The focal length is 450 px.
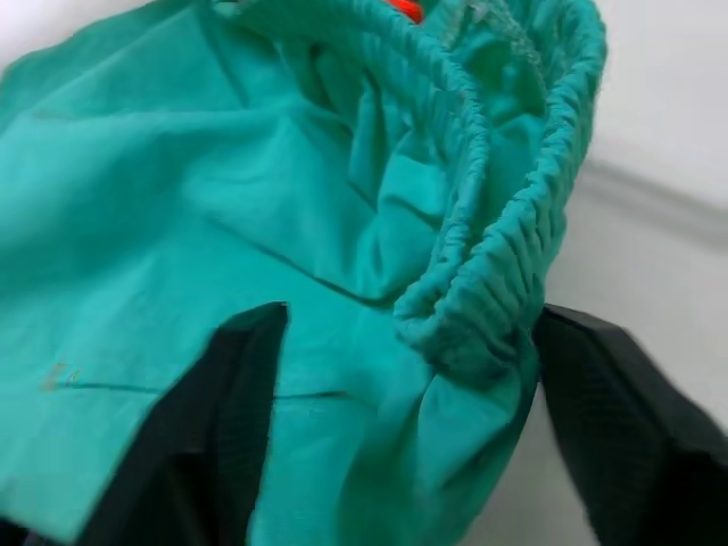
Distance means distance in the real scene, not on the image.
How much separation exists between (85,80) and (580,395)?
208 mm

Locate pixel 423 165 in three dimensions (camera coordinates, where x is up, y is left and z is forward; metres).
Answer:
(0.029, -0.017, 0.120)

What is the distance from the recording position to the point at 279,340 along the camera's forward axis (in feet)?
0.291

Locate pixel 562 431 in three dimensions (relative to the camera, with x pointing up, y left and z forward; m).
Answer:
(-0.028, -0.036, 0.079)

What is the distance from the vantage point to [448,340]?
0.246ft

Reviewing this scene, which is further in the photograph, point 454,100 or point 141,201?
point 141,201

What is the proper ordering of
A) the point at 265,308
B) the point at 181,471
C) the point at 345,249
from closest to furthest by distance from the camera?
the point at 181,471 < the point at 265,308 < the point at 345,249

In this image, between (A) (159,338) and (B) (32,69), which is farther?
(B) (32,69)

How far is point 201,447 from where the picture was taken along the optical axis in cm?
6.0

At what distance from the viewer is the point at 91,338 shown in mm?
149

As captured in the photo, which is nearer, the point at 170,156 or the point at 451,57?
the point at 451,57

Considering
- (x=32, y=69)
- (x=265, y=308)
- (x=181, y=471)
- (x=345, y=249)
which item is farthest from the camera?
(x=32, y=69)

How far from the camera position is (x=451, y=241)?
0.080 meters

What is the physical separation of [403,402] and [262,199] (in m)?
0.082

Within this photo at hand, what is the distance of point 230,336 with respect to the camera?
0.258ft

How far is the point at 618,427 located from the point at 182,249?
135 millimetres

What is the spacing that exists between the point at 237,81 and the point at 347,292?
0.100m

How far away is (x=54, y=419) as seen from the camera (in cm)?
13.8

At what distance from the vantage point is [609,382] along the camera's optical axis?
0.227ft

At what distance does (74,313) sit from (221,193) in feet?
0.217

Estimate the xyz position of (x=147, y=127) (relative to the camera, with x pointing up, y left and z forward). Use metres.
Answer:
(0.052, 0.076, 0.160)

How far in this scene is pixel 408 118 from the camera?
12.4 centimetres

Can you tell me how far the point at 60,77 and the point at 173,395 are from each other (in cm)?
18.9
